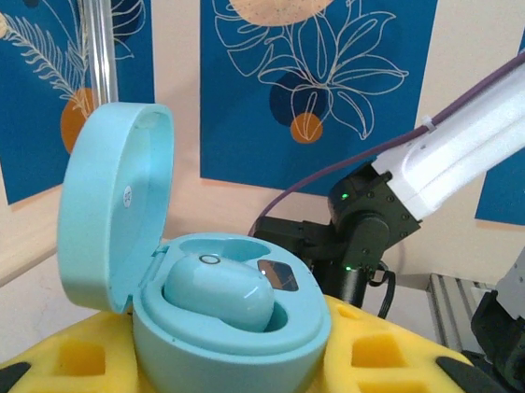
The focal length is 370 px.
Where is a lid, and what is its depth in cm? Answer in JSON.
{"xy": [93, 231], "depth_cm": 5.6}
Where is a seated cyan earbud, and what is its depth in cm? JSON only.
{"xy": [224, 289], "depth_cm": 6.5}
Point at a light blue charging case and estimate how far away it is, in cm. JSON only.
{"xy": [204, 362], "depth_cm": 5.6}
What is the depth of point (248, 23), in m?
0.699
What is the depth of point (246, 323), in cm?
6.4
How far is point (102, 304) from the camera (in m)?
0.063
